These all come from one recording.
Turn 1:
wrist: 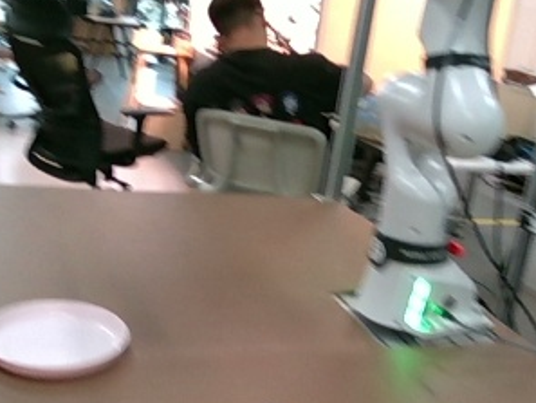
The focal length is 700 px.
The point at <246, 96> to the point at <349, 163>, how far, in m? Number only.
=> 0.61
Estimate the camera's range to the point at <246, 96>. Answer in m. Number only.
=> 2.32
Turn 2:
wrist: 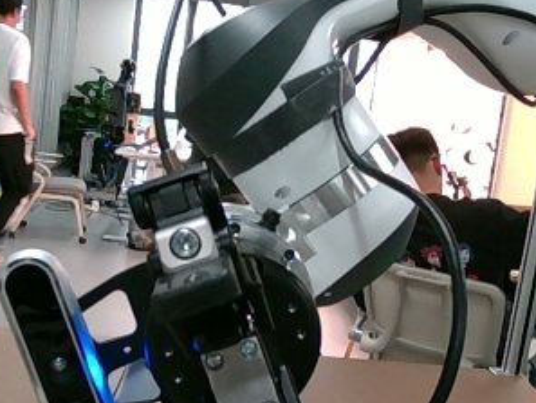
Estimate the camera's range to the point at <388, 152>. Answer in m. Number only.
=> 0.44
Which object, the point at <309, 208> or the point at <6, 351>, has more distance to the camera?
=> point at <6, 351>
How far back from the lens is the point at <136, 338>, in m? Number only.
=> 0.31
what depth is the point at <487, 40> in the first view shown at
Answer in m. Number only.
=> 0.98
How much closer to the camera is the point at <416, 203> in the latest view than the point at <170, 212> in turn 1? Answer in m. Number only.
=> 1.10
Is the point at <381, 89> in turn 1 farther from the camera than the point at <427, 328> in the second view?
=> No.
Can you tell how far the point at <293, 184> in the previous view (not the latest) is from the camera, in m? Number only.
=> 2.32
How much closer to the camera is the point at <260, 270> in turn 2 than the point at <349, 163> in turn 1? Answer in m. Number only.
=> 1.51
